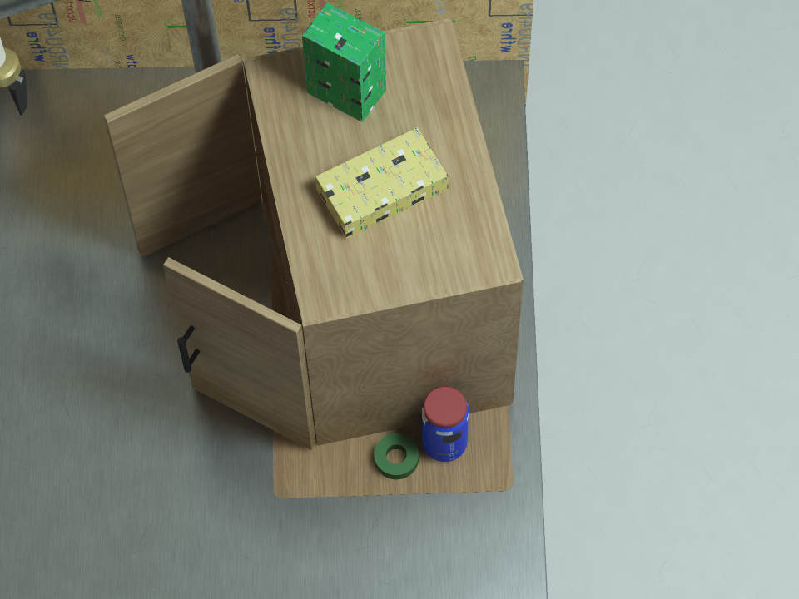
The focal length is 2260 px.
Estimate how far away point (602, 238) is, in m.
4.64
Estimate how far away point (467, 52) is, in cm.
375.7
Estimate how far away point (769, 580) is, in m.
4.32
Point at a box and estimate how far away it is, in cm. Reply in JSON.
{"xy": [344, 61], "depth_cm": 310.5}
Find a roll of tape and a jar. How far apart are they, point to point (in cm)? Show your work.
Roll of tape: at (390, 445), depth ≈ 345.9 cm
Jar: at (444, 423), depth ≈ 333.7 cm
Difference across the image ≈ 9.0 cm
Depth difference = 345.9 − 333.7 = 12.2 cm
Straight-line distance = √(difference across the image² + depth difference²) = √(9.0² + 12.2²) = 15.2 cm
